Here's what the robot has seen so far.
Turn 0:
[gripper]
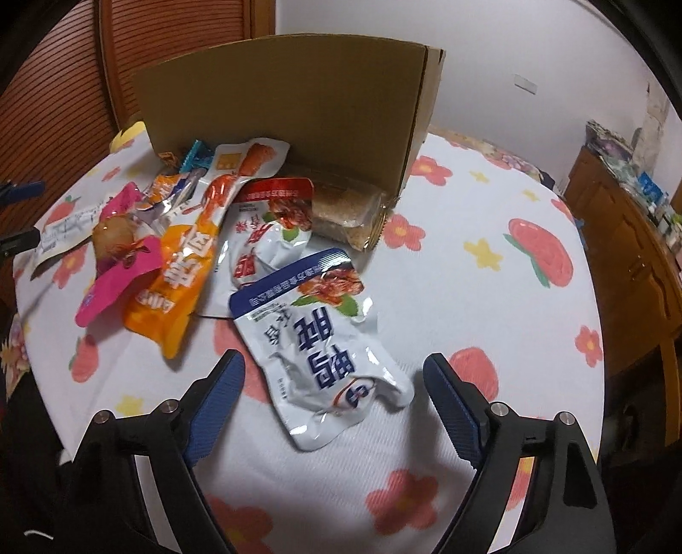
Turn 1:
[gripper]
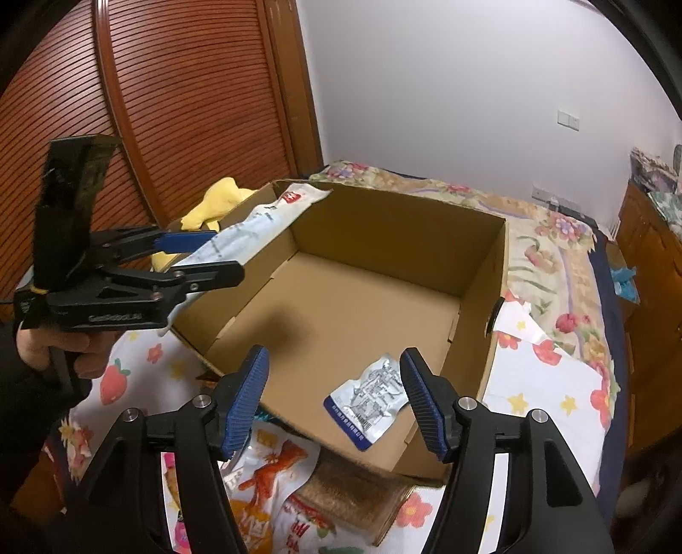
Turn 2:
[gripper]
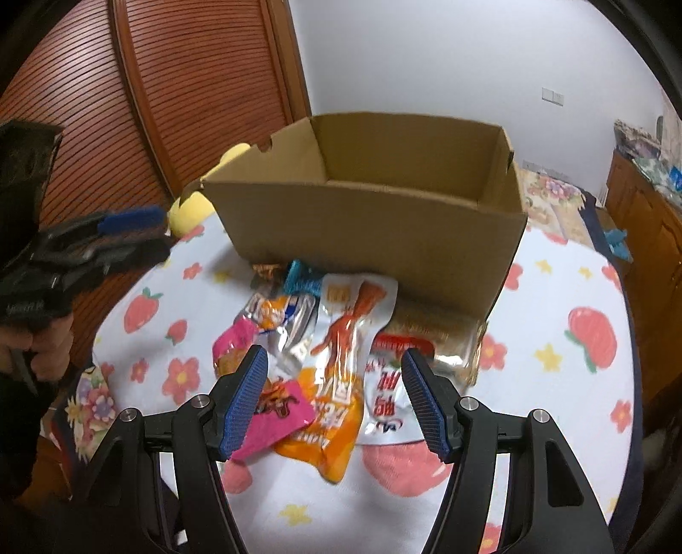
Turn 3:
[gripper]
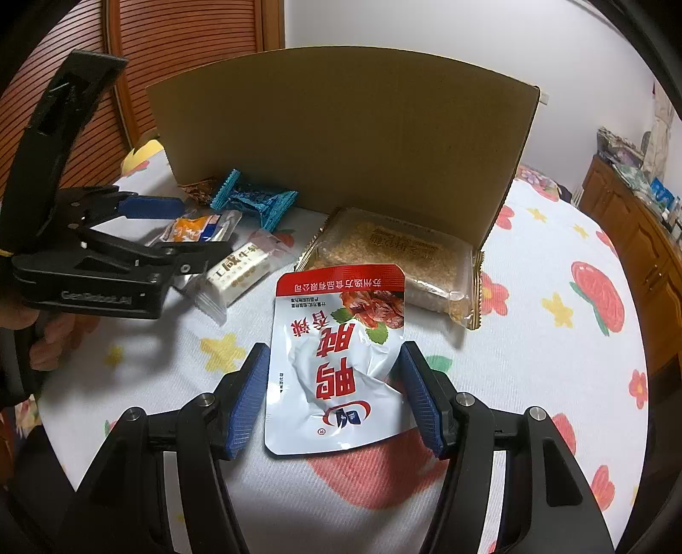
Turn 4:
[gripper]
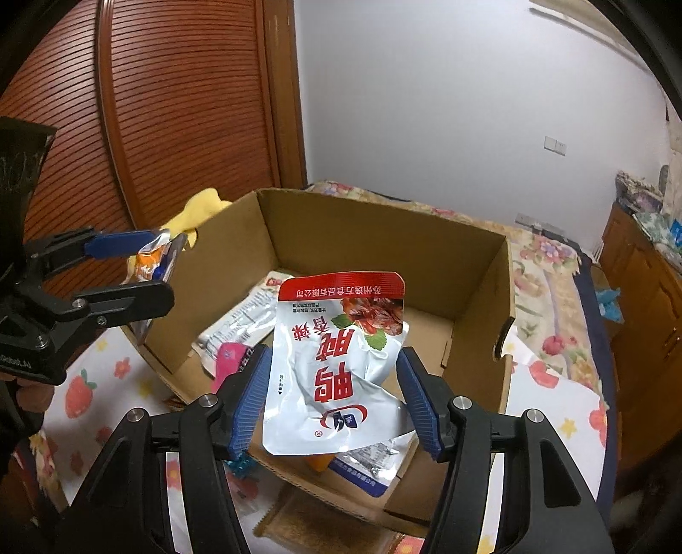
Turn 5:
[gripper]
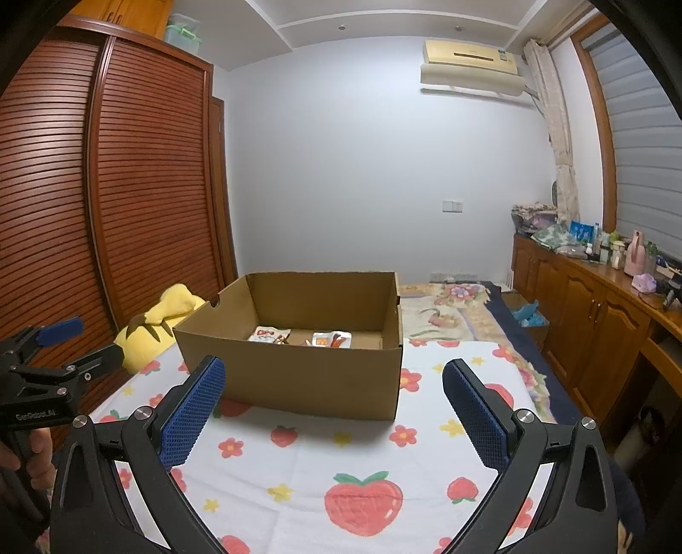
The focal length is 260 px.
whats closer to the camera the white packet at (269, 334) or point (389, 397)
point (389, 397)
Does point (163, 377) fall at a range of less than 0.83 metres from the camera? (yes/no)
yes
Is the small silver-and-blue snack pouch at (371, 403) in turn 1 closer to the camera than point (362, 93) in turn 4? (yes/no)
yes
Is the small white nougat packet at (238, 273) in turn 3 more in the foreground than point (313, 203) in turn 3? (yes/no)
yes
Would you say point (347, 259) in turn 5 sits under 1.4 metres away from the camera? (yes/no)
no
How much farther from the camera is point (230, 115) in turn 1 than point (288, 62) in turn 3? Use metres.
0.714 metres
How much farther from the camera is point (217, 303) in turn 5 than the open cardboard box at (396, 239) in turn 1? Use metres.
0.127 metres
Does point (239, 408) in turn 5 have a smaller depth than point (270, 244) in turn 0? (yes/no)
no
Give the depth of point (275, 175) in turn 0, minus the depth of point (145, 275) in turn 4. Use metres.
0.056 metres
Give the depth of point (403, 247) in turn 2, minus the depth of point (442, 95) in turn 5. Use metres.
-1.417 metres
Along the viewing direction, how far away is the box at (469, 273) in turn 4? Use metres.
0.247 metres
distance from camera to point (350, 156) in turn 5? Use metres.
1.964 metres
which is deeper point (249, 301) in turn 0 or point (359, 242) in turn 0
point (359, 242) in turn 0
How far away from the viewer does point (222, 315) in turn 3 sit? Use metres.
0.141 metres
